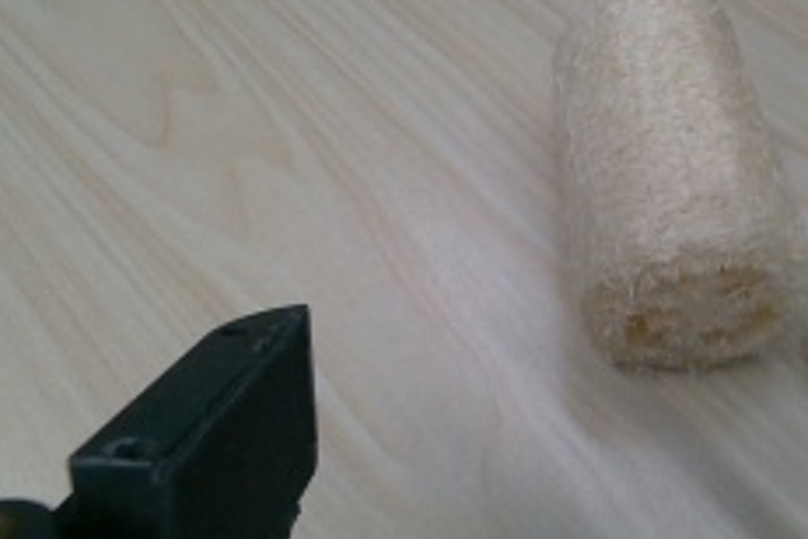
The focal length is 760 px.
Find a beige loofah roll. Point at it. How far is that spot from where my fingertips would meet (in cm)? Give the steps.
Where the fingertips would meet: pixel (583, 352), depth ≈ 11.2 cm
Beige loofah roll: pixel (680, 215), depth ≈ 13.8 cm
Forward = object depth - fingertip depth = 13.8 - 11.2 = 2.6 cm
Right of the fingertips ≈ 2.0 cm
Down from the fingertips ≈ -2.3 cm
Straight-line distance = √(forward² + right² + down²) = √(2.6² + 2.0² + (-2.3)²) = 4.0 cm
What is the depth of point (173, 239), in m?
0.19
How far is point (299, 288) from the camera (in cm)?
18.4
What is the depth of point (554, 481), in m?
0.16
